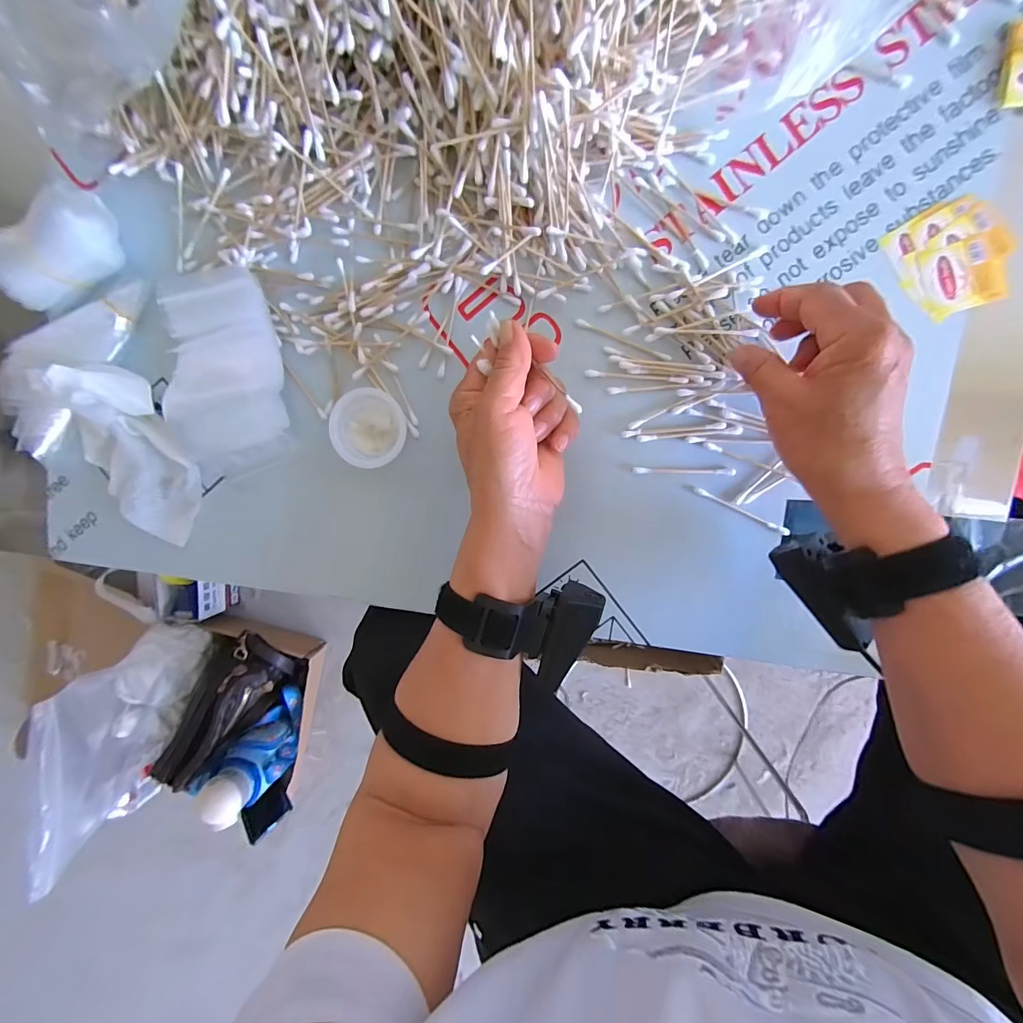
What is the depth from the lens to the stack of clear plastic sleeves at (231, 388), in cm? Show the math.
Edges: (204, 269), (230, 473)
True size parallel to the image plane: about 15.0 cm
Size in pixels = sqrt((230 - 204)^2 + (473 - 269)^2) = 206 px
Focal length: about 440 px
Distance = focal length * true size / size in pixels = 440 * 15.0 / 206 = 32.0 cm
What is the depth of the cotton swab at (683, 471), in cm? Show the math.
Edges: (631, 471), (736, 471)
True size parallel to the image plane: about 7.6 cm
Size in pixels = 736 - 631 = 105 px
Distance = focal length * true size / size in pixels = 440 * 7.6 / 105 = 31.8 cm
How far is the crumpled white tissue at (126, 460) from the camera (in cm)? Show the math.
Edges: (55, 364), (182, 546)
True size parallel to the image plane: about 16.5 cm
Size in pixels = sqrt((182 - 55)^2 + (546 - 364)^2) = 222 px
Distance = focal length * true size / size in pixels = 440 * 16.5 / 222 = 32.7 cm
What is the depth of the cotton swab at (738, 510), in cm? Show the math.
Edges: (688, 486), (788, 535)
True size parallel to the image plane: about 8.1 cm
Size in pixels = sqrt((788 - 688)^2 + (535 - 486)^2) = 111 px
Distance = focal length * true size / size in pixels = 440 * 8.1 / 111 = 32.1 cm
